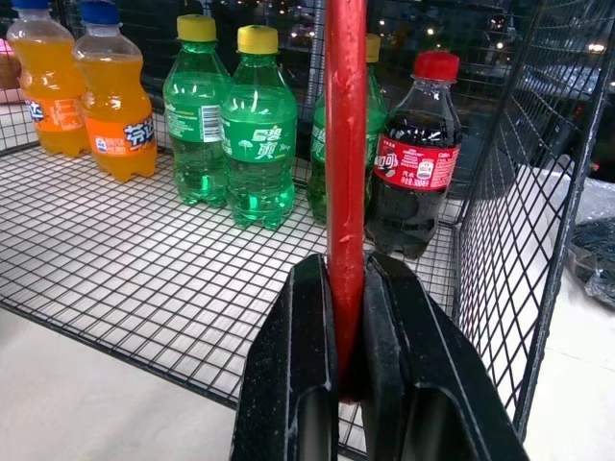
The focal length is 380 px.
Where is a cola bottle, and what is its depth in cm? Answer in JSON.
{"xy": [419, 141], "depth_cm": 28.9}
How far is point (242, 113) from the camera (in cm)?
30.5
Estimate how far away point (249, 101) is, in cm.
30.5
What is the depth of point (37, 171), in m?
0.41
